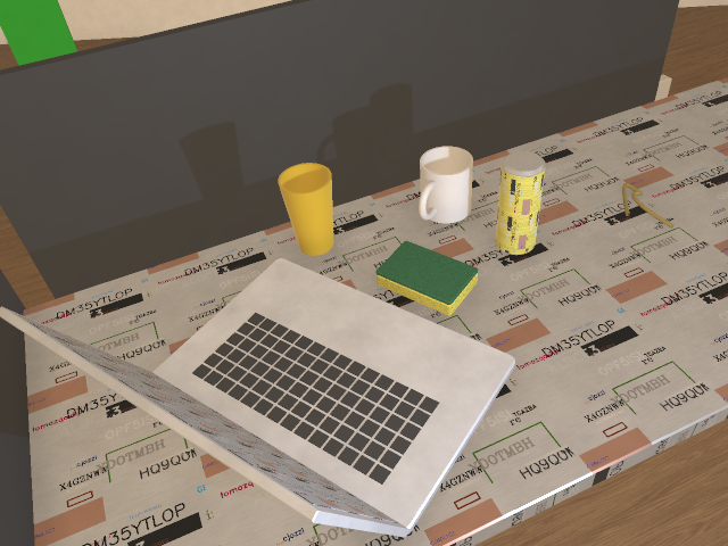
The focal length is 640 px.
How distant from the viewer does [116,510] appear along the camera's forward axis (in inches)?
24.80

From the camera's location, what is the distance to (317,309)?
2.602ft

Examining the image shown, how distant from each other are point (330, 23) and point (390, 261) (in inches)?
18.51

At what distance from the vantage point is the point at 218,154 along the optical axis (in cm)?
112.0

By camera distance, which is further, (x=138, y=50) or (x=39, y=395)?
(x=138, y=50)

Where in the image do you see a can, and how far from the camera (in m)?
(519, 201), 0.791 m

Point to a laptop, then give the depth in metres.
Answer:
[314, 396], 0.695 metres

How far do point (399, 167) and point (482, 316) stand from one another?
59.6 cm

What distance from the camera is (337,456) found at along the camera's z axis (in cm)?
64.0

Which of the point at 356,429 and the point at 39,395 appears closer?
the point at 356,429

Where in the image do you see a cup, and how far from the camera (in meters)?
(309,206), 0.820 meters

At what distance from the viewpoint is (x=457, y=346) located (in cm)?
73.2

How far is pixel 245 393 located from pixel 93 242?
0.573 m

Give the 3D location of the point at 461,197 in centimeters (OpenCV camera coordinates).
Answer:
(13.6, -10.6, 89.1)

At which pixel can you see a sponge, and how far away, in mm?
[427, 276], 801 mm

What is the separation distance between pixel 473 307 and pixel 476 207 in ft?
0.672

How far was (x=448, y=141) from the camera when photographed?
131.6cm

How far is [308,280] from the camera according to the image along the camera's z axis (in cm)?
83.4

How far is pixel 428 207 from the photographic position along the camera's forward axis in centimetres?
91.3

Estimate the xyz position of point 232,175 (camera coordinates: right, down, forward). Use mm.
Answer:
(-239, -177, 1157)

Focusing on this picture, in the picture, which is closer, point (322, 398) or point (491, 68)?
point (322, 398)
